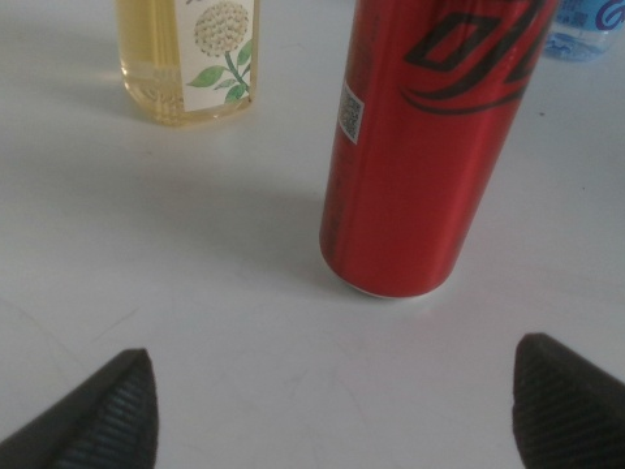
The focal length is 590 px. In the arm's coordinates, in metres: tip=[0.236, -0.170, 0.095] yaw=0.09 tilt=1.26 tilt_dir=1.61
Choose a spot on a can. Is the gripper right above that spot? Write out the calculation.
Can: at (430, 143)
Going straight down, the gripper lands: below the image
Offset right in the image ≈ 0.032 m
Offset up in the image ≈ 0.085 m
Image right, in the arm's axes = (cos(yaw), sin(yaw)) = (cos(0.09), sin(0.09)) = (0.996, 0.090)
Image up, in the arm's axes = (-sin(yaw), cos(yaw)) = (-0.090, 0.996)
Move = offset right × image right + offset up × image up = 0.032 × (0.996, 0.090) + 0.085 × (-0.090, 0.996) = (0.024, 0.088) m
Target = tip + move = (0.236, -0.170) + (0.024, 0.088) = (0.260, -0.082) m
Length of the move = √(0.024² + 0.088²) = 0.091 m
Lined up (within 0.02 m)? 0.091 ≥ 0.02, so no
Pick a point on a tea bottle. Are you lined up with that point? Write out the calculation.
Tea bottle: at (189, 65)
Going straight down, the gripper lands: below the image
Offset right in the image ≈ -0.060 m
Offset up in the image ≈ 0.202 m
Image right, in the arm's axes = (cos(yaw), sin(yaw)) = (cos(0.09), sin(0.09)) = (0.996, 0.090)
Image up, in the arm's axes = (-sin(yaw), cos(yaw)) = (-0.090, 0.996)
Move = offset right × image right + offset up × image up = -0.060 × (0.996, 0.090) + 0.202 × (-0.090, 0.996) = (-0.078, 0.196) m
Target = tip + move = (0.236, -0.170) + (-0.078, 0.196) = (0.158, 0.026) m
Length of the move = √((-0.078)² + 0.196²) = 0.211 m
Lined up (within 0.02 m)? 0.211 ≥ 0.02, so no
